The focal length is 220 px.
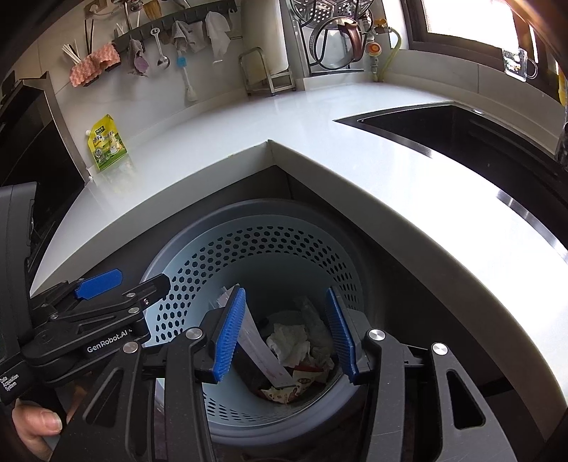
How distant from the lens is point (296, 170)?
228 millimetres

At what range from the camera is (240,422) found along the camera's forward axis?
0.469ft

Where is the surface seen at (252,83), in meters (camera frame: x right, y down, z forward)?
(-0.111, -0.554, 0.607)

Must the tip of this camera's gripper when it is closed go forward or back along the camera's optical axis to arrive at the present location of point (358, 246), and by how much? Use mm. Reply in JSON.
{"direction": "forward", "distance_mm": 64}

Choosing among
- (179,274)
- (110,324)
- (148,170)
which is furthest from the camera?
(148,170)

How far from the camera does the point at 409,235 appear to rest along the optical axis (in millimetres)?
120

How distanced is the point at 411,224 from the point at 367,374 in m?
0.091

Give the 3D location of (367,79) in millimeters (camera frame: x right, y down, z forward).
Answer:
(286, -564, 557)

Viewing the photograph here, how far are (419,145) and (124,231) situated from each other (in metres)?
0.358

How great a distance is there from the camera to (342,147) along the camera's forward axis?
198mm

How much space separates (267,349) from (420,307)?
230 millimetres

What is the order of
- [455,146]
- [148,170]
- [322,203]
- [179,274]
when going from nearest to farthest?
[322,203]
[179,274]
[148,170]
[455,146]

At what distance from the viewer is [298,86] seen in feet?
1.742

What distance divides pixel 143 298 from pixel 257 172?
0.205m

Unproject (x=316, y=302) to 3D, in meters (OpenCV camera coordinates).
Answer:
(0.052, 0.099, 0.351)

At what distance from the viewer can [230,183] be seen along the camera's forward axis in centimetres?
26.4

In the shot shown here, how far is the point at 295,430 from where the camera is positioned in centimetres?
10.5

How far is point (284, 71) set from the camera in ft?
1.604

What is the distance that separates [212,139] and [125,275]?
252 millimetres

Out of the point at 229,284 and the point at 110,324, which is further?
the point at 229,284

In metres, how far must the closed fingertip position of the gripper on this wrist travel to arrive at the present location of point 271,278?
0.240

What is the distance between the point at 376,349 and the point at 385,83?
787 mm

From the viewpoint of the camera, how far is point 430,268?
113 mm

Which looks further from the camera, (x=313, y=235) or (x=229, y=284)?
(x=229, y=284)

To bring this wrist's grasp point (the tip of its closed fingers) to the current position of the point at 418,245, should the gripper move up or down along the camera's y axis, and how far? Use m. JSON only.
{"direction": "up", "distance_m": 0.035}

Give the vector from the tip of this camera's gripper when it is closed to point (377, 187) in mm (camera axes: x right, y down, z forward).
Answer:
(66, -76, 15)

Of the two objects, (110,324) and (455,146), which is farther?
(455,146)
